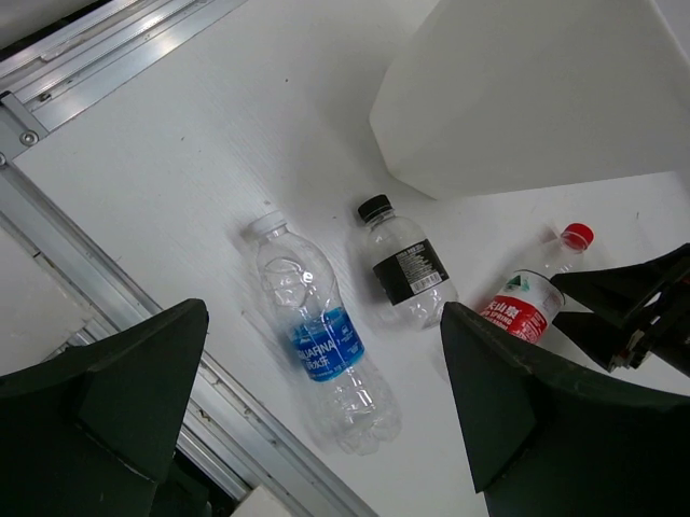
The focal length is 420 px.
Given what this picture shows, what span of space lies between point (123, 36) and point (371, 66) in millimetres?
235

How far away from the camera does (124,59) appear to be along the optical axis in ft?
1.180

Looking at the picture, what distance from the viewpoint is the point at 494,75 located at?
0.850 ft

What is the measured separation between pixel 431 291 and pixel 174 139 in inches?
10.43

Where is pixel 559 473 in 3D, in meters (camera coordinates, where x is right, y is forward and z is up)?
(0.038, 0.071, -0.036)

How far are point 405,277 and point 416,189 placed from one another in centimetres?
11.8

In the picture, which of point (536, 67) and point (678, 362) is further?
point (678, 362)

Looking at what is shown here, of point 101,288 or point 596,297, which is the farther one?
point 596,297

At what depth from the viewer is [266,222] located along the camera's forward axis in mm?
350

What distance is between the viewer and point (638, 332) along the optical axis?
0.389m

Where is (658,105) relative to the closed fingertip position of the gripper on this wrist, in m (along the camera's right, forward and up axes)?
(0.159, 0.051, 0.092)

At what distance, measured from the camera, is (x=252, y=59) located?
0.398m

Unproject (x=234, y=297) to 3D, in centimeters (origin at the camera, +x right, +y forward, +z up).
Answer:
(-9.2, 38.3, -3.2)

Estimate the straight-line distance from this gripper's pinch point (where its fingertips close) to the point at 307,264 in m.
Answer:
0.227

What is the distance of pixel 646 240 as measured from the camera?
1.932ft

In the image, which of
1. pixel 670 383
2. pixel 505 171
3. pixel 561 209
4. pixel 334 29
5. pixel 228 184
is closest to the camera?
pixel 505 171

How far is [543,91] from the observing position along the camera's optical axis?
0.776 feet

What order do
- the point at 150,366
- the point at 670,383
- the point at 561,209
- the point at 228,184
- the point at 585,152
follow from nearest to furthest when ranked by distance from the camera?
1. the point at 150,366
2. the point at 585,152
3. the point at 228,184
4. the point at 561,209
5. the point at 670,383

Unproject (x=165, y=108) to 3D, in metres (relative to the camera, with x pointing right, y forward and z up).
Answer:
(-0.150, 0.369, 0.135)

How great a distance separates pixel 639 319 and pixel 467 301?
0.533 feet

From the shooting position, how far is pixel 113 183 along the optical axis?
35.2cm

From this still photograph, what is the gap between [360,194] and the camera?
43.2cm

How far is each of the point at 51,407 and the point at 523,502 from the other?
0.091 meters

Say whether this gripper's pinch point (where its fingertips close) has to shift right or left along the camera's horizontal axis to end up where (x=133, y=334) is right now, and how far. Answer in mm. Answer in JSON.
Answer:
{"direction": "left", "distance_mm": 47}

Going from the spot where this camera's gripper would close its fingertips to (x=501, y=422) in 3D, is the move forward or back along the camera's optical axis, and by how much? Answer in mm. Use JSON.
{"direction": "back", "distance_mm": 54}

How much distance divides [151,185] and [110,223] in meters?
0.046

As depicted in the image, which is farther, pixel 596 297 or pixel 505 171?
pixel 596 297
